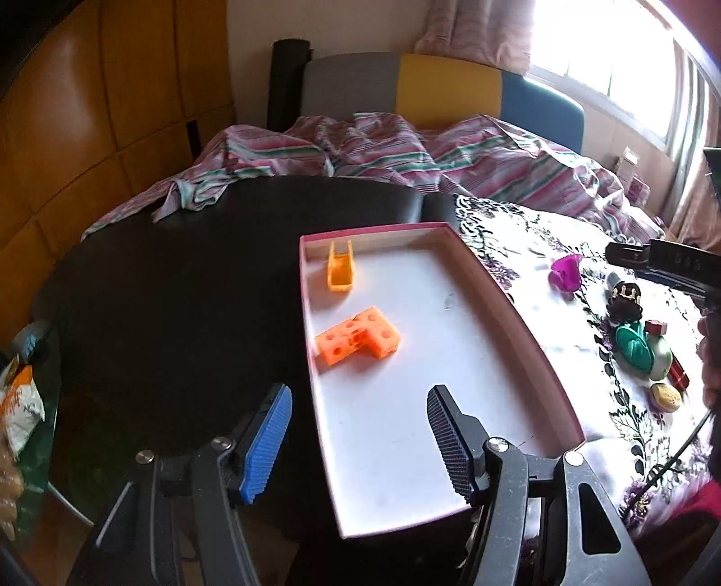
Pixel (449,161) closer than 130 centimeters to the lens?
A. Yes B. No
A

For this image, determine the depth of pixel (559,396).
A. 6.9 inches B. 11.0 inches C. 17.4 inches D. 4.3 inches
A

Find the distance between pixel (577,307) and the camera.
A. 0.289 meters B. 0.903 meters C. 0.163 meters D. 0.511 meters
A

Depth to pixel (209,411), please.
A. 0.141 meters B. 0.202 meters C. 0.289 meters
B

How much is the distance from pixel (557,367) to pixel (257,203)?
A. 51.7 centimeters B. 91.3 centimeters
A

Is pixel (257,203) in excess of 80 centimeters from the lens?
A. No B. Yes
A

